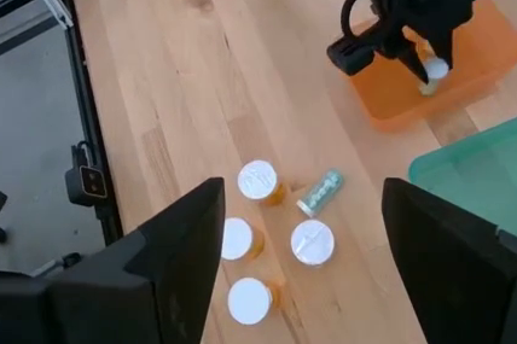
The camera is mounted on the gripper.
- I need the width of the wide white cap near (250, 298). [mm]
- ~45 mm
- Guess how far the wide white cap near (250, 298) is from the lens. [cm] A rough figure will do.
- ~40 cm
